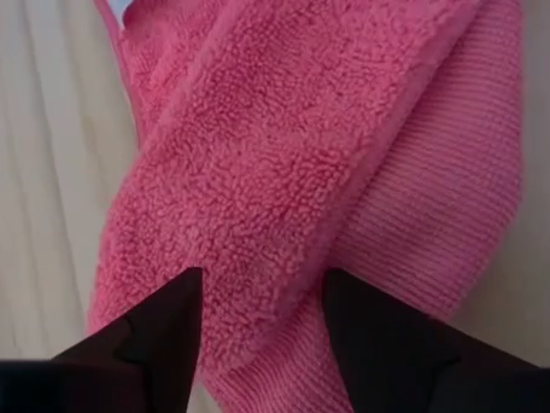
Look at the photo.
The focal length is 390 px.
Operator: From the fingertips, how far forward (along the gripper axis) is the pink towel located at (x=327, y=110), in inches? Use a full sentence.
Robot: Measured along the approach axis, the fingertips are short of the pink towel located at (x=327, y=110) by 0.8 in.
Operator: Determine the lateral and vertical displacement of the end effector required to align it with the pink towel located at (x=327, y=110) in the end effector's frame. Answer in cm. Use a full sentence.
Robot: It's 1.6 cm to the right and 4.7 cm up in the gripper's frame.
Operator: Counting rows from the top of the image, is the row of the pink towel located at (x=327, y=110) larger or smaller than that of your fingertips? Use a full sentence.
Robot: The row number is smaller for the pink towel located at (x=327, y=110).
